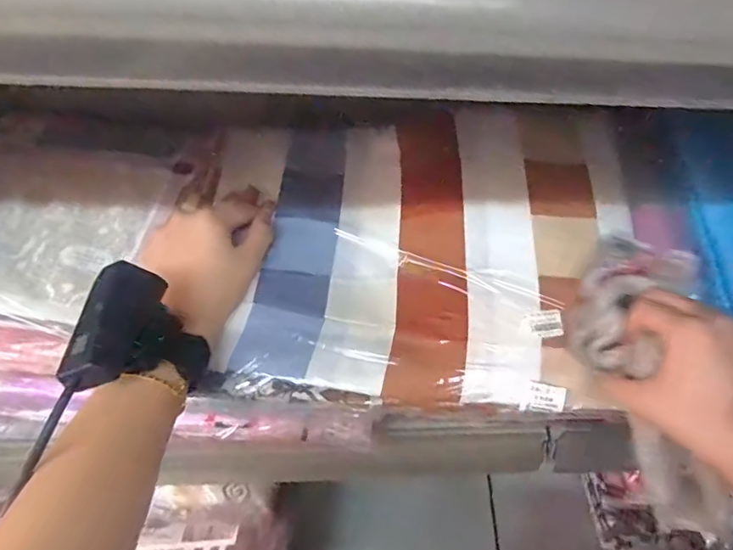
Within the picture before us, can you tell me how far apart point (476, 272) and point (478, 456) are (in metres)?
0.191

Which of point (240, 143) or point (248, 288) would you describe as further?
point (240, 143)

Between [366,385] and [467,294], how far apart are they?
0.097m

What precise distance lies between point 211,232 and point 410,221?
150 millimetres

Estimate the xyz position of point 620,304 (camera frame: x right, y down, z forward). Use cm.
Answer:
(17.2, 2.0, 31.7)

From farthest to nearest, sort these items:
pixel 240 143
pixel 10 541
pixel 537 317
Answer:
pixel 240 143, pixel 537 317, pixel 10 541

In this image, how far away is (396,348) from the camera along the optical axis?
35.9cm

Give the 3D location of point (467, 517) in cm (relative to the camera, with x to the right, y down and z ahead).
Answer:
(14.3, 33.8, 69.0)

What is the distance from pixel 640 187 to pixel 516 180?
0.366 feet

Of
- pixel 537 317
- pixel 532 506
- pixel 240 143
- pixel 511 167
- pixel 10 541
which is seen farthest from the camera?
pixel 532 506

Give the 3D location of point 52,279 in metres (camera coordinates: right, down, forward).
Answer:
(-0.237, 0.003, 0.409)

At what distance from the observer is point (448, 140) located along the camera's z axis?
0.415 m

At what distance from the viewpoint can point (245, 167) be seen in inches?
17.69

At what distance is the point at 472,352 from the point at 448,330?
0.024m

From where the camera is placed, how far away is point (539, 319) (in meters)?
0.350

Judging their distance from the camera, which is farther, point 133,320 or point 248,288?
point 248,288

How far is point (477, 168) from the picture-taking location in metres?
0.401

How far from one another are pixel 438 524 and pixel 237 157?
0.563 metres

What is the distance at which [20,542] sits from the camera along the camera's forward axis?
234 millimetres

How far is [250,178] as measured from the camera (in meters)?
0.447

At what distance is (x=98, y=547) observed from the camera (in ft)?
0.824

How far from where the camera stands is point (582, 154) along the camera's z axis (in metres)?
0.403
